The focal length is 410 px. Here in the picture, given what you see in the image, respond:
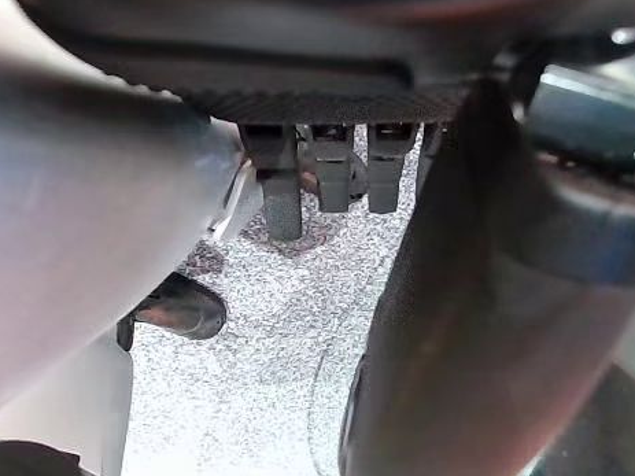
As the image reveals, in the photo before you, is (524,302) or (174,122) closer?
(524,302)

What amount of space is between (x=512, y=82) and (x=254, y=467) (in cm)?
72.4

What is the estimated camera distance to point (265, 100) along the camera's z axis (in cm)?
6.8

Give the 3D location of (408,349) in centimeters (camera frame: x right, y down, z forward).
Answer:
(1.7, 2.1, 7.7)

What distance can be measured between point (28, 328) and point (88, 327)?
16mm

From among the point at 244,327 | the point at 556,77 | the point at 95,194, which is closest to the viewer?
the point at 556,77

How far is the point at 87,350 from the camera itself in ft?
1.12

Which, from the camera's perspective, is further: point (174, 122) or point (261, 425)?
point (261, 425)

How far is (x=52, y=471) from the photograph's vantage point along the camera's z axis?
0.835 ft

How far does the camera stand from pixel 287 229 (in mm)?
148

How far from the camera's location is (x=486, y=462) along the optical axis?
0.08 metres

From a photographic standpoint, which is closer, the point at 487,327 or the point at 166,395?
the point at 487,327

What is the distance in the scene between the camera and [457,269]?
6.5 centimetres

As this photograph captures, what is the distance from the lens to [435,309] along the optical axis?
70 mm

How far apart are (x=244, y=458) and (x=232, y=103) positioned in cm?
69.5

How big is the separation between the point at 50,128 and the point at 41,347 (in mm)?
38

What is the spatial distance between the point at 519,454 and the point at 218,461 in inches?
26.62

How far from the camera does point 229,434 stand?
2.101ft

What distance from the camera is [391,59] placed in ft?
0.18

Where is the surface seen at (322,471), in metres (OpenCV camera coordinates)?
(0.011, 0.369, 0.670)

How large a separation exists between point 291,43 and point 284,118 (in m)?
0.02

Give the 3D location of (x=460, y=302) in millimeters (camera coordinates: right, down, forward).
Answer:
(23, 10, 66)

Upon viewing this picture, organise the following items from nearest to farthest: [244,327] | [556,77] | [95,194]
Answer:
[556,77], [95,194], [244,327]
